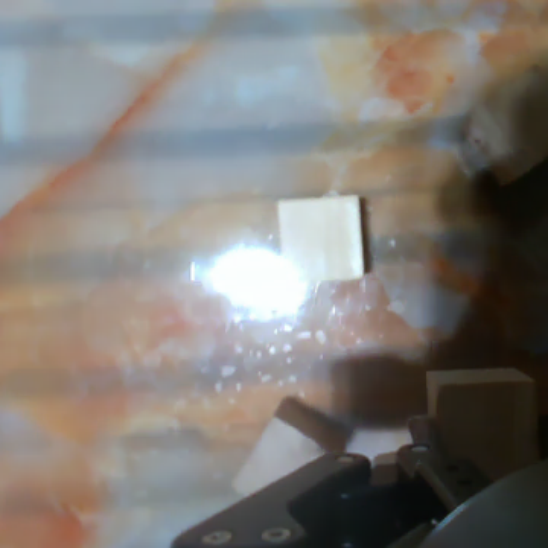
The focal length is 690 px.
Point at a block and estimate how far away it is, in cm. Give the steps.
Pixel: (320, 221)
Opposite edges: (318, 199), (324, 281)
Size in pixels = √((324 − 318)² + (281 − 199)²) = 82 px
Physical size ≈ 2.9 cm
Depth = focal length × physical size ÷ size in pixels = 690 × 2.9 ÷ 82 = 24.4 cm
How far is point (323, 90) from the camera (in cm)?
27.3
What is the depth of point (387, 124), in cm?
27.4
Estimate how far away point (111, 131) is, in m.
0.272
